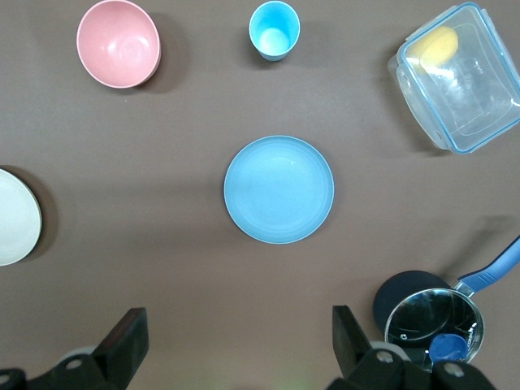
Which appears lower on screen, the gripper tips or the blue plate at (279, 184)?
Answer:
the gripper tips
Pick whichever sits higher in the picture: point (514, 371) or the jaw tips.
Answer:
the jaw tips
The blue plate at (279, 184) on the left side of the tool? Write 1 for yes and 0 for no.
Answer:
0
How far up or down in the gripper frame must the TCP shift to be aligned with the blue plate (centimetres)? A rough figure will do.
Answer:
3 centimetres up
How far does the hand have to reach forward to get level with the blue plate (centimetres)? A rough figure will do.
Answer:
42 centimetres
